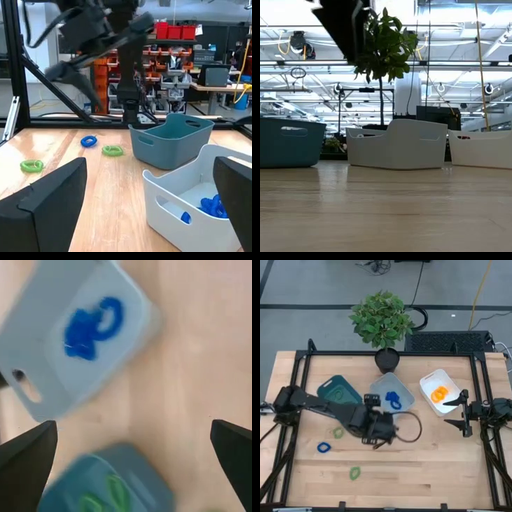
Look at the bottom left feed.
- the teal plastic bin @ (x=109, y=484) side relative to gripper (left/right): left
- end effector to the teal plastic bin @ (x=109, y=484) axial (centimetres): 17.3
